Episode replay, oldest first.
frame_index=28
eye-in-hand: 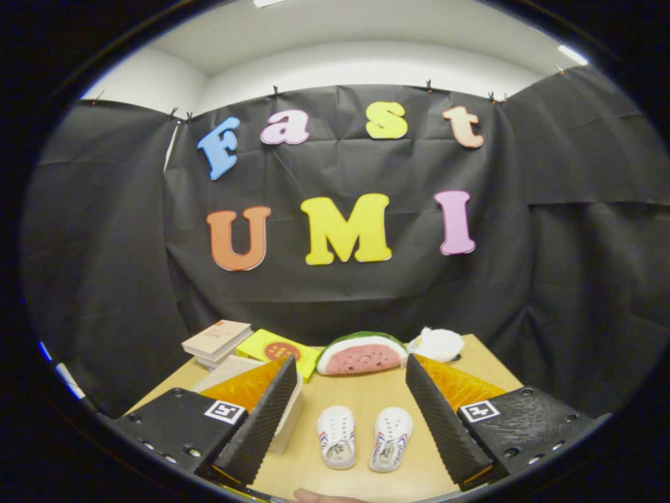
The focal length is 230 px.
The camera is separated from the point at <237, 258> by 94 cm.
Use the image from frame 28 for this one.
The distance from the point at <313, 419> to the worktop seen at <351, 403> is 12 cm.
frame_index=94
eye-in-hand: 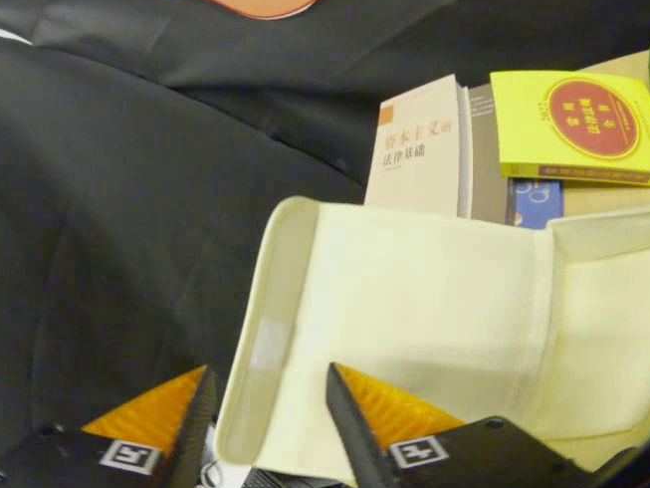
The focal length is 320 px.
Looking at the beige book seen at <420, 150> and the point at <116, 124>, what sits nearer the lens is the beige book seen at <420, 150>.
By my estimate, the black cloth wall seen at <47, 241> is 49 cm from the camera.
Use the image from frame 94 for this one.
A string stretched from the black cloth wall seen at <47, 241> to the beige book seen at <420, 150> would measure 75 cm.
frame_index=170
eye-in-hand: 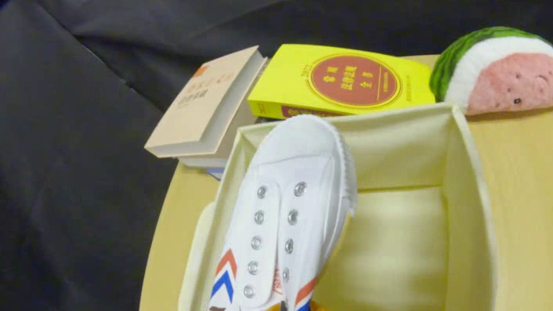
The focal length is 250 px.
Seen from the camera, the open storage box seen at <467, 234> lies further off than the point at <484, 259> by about 4 cm.
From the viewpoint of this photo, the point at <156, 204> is 77 cm away.
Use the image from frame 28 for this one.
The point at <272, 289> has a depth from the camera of 93 cm.
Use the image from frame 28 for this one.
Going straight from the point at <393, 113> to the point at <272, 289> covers 104 cm.
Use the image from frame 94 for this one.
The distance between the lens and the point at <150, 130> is 60 cm.
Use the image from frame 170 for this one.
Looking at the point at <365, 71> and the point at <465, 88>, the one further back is the point at <365, 71>.
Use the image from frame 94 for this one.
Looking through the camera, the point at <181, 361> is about 65 cm away.
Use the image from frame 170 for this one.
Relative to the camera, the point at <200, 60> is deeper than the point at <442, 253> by 42 cm.
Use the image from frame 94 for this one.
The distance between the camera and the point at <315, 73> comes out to 56 cm.
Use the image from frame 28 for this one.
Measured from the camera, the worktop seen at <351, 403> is 47 cm away.
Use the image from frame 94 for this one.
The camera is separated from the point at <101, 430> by 7 cm.
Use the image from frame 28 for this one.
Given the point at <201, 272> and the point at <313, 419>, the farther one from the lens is the point at <201, 272>.
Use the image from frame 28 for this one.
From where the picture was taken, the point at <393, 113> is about 81 cm away.
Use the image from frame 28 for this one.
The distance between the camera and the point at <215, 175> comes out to 94 cm.
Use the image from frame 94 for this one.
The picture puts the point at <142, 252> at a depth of 61 cm.
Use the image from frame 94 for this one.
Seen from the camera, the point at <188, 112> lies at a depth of 64 cm.
